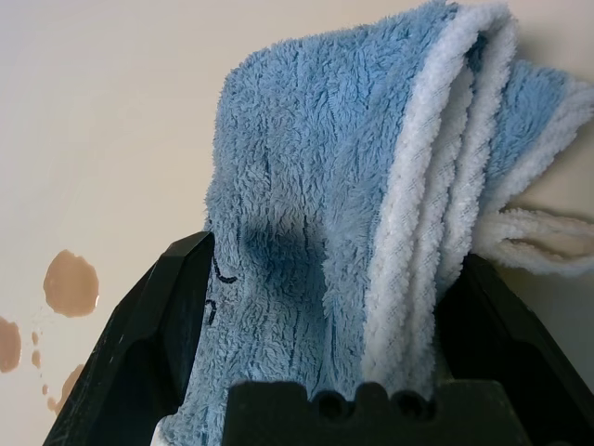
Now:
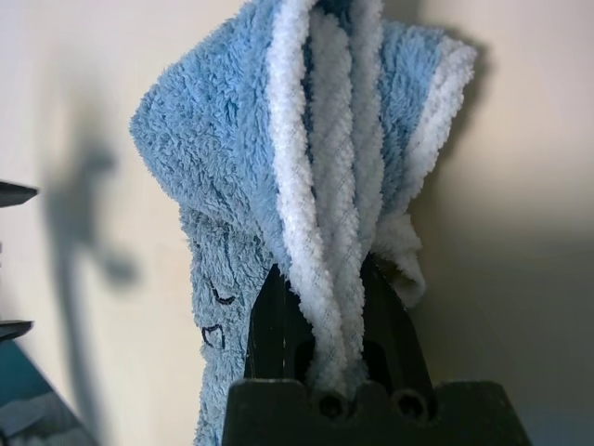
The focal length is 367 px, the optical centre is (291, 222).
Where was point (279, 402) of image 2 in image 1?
on the gripper
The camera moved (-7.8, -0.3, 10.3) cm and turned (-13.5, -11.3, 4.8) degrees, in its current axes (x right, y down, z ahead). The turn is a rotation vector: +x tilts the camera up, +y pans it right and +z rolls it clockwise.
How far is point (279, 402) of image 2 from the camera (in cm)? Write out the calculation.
Match in image 1: it moves with the camera, so can't triangulate
Estimated depth ≈ 6.2 cm
